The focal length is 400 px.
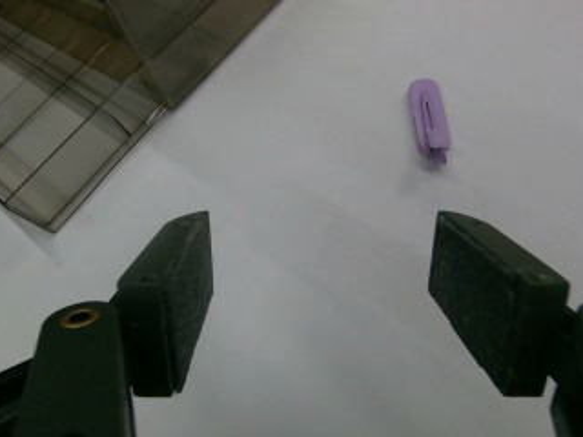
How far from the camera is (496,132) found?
0.187m

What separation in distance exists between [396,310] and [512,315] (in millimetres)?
92

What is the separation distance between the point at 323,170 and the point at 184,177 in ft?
0.233

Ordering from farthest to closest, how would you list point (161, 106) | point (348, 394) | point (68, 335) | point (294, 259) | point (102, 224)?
point (161, 106) → point (102, 224) → point (294, 259) → point (348, 394) → point (68, 335)

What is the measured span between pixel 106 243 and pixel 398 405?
0.150 m

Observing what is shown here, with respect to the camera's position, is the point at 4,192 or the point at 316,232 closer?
the point at 316,232

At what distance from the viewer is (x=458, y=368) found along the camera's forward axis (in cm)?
14.6

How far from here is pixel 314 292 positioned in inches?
6.57

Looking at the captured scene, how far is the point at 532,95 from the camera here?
7.59 inches

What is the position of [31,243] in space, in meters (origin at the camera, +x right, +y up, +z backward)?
(-0.132, -0.013, -0.201)

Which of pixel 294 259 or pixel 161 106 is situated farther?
pixel 161 106

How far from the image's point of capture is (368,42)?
0.225 m

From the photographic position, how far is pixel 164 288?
0.220 ft

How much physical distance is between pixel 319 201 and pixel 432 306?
6.7 centimetres

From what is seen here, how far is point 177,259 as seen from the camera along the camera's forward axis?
2.96 inches

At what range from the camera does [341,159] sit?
0.635ft

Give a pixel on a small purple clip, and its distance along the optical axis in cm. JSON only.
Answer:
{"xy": [432, 119], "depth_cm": 18.8}

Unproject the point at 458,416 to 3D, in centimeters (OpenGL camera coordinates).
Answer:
(5.9, -7.0, -13.9)
